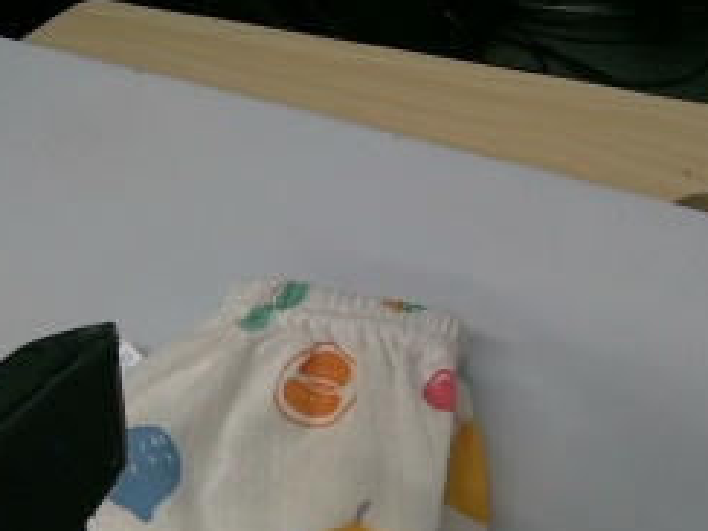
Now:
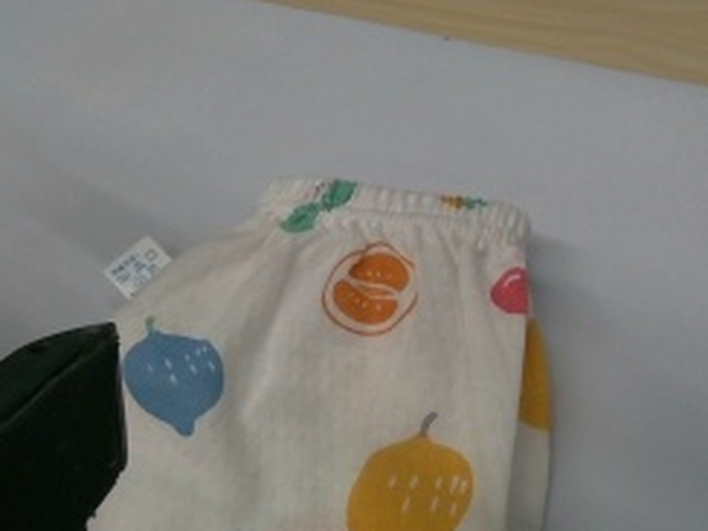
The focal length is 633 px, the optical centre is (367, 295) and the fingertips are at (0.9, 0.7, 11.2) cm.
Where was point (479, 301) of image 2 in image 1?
[411, 398]
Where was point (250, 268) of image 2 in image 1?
[210, 364]
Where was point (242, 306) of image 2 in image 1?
[201, 399]
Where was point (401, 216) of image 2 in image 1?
[347, 317]
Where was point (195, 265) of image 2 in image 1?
[162, 363]
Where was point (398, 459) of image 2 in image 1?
out of view
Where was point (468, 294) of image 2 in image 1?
[402, 392]
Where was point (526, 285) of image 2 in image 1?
[456, 385]
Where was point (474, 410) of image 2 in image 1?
[404, 499]
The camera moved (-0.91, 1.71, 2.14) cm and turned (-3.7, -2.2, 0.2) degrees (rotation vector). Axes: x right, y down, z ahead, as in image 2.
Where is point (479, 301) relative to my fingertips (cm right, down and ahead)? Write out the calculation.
Same point in image 1: (411, 398)
Lens distortion: small
With the camera's turn undone = (411, 398) rotated by (3.7, 2.2, -0.2) degrees = (435, 356)
Shift in y = 356 - 301 = 55 px
Pixels from centre = 356 - 295 = 61 px
Depth = (focal length * move down - pixels from centre * move ahead) / shift = (633 * 1.71 - 61 * 2.14) / 55 = (1082.43 - 130.54) / 55 = 951.89 / 55 = 17.3 cm
Right of the camera = (x - centre x) * depth / focal length = (479 - 367) * 17.3 / 633 = 3.1 cm
Down from the camera = (y - centre y) * depth / focal length = (301 - 295) * 17.3 / 633 = 0.2 cm
From the fingertips = (right, down, depth) - fingertips = (3.1, 0.2, 17.3) - (0.9, 0.7, 11.2) = (2.2, -0.5, 6.1) cm
Would closing now pinch that exact spot? no
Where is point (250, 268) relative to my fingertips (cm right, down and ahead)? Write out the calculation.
Same point in image 1: (210, 364)
Lens distortion: small
With the camera's turn undone = (210, 364) rotated by (3.7, 2.2, -0.2) degrees = (236, 323)
Shift in y = 323 - 268 = 55 px
Pixels from centre = 323 - 295 = 28 px
Depth = (focal length * move down - pixels from centre * move ahead) / shift = (633 * 1.71 - 28 * 2.14) / 55 = (1082.43 - 59.92) / 55 = 1022.51 / 55 = 18.6 cm
Right of the camera = (x - centre x) * depth / focal length = (250 - 367) * 18.6 / 633 = -3.4 cm
Down from the camera = (y - centre y) * depth / focal length = (268 - 295) * 18.6 / 633 = -0.8 cm
From the fingertips = (right, down, depth) - fingertips = (-3.4, -0.8, 18.6) - (0.9, 0.7, 11.2) = (-4.3, -1.5, 7.4) cm
Would closing now pinch that exact spot? no
